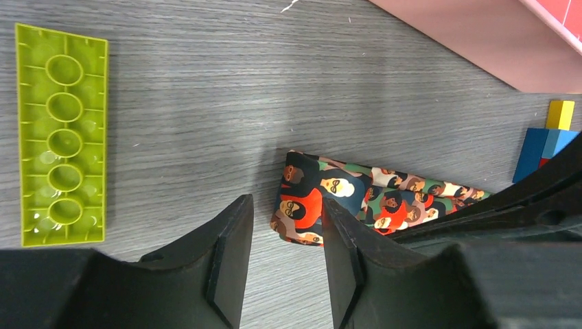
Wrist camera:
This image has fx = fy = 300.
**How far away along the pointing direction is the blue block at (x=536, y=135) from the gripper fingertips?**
around 14.6 centimetres

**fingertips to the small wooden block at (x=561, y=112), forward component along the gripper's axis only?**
around 17.4 centimetres

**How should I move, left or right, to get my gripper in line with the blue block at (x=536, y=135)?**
right

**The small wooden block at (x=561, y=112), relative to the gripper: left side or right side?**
right

